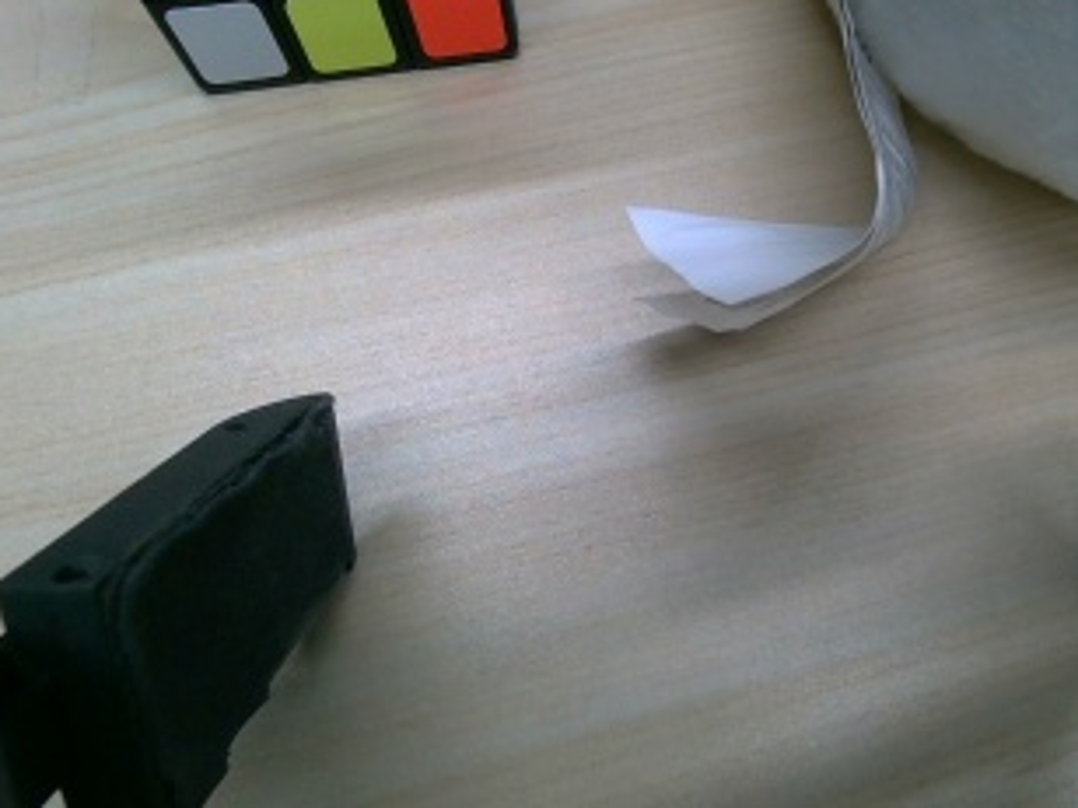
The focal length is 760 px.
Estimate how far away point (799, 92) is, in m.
0.132
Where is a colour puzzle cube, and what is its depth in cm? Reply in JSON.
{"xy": [267, 29], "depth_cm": 12.2}
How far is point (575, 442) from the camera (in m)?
0.104
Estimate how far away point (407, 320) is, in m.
0.112
